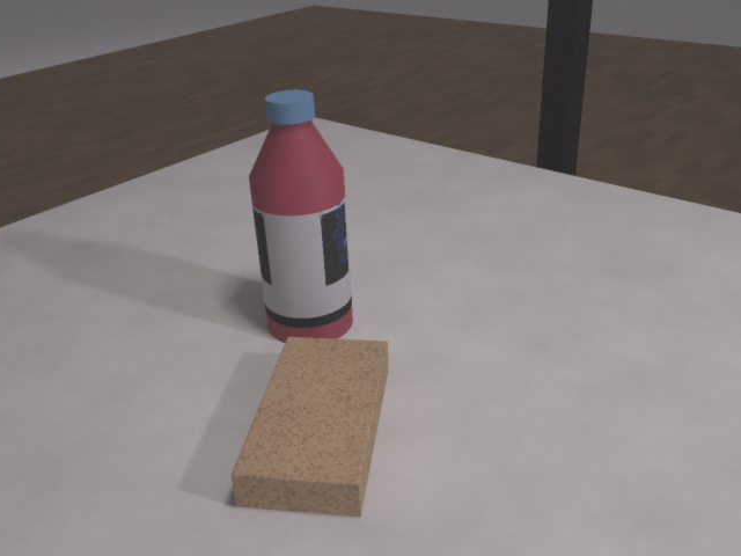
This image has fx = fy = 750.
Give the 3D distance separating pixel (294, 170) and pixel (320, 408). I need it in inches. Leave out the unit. 6
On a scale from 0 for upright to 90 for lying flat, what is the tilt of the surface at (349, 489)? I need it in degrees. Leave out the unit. 2
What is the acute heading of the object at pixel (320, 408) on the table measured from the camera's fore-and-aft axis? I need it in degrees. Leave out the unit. 9
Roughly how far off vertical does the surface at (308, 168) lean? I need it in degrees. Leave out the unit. 29
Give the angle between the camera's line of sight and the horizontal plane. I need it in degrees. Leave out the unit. 29
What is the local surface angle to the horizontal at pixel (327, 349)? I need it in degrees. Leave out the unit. 0
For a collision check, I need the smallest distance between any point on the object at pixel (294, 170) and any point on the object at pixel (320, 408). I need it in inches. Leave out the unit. 1
